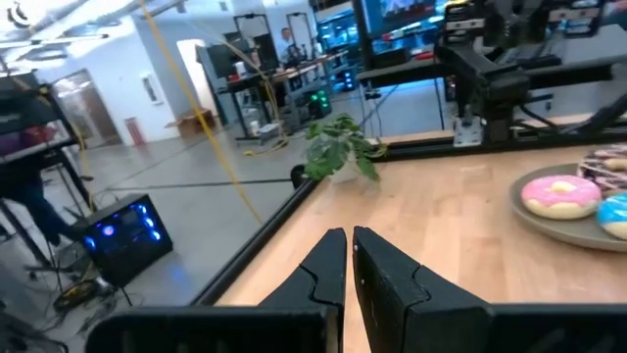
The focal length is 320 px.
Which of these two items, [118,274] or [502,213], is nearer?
[502,213]

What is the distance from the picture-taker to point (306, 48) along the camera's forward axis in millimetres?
4976

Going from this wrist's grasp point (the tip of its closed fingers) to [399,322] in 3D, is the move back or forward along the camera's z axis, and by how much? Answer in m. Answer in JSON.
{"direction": "back", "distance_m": 0.045}

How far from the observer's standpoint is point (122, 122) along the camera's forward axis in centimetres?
565.0

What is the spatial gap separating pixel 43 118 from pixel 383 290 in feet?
9.420

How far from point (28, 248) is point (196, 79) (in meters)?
3.480

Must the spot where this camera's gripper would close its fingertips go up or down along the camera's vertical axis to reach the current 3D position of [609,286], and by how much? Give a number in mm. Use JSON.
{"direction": "down", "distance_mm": 85}

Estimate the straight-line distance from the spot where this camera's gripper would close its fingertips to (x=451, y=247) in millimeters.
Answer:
354

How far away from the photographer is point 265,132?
171.62 inches

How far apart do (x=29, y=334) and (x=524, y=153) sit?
2.070 meters

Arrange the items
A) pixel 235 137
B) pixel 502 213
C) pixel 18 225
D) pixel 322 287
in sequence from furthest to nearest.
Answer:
pixel 235 137 > pixel 18 225 > pixel 502 213 > pixel 322 287

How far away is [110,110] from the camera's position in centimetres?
556.7

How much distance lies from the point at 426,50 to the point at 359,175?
0.758m

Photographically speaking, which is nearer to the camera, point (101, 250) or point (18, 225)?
point (101, 250)

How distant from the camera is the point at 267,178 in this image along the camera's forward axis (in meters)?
3.210

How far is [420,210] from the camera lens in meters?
0.512

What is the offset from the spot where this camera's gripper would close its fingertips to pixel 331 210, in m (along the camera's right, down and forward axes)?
(0.019, 0.037, 0.480)

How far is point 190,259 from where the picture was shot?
218.1cm

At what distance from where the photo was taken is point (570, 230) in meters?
0.371

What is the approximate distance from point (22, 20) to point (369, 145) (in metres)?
6.155

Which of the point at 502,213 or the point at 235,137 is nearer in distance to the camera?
the point at 502,213

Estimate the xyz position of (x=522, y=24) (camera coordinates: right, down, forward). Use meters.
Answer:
(0.260, -0.196, 0.395)

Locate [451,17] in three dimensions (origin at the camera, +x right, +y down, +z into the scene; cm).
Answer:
(19.3, -23.2, 44.9)

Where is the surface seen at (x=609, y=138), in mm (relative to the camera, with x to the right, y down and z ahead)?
(512, -72, 546)

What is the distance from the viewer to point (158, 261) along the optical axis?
2.292m

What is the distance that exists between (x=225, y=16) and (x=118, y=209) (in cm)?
402.8

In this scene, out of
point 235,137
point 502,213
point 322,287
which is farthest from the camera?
point 235,137
